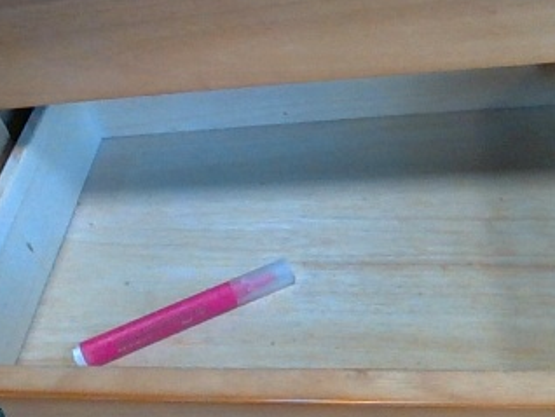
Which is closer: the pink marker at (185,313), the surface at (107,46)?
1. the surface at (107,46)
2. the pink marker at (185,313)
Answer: 1
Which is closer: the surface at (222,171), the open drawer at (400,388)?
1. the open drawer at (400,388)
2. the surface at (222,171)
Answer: 1
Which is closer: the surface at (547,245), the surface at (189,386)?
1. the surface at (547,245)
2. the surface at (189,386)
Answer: 2
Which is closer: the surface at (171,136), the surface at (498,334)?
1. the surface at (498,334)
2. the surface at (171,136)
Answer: 1
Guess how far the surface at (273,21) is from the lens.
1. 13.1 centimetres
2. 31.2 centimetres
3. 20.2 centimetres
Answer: 2
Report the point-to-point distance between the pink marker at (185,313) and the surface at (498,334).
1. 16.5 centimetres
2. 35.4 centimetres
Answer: 1
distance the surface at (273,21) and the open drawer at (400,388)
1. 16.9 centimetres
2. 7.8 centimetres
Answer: 1
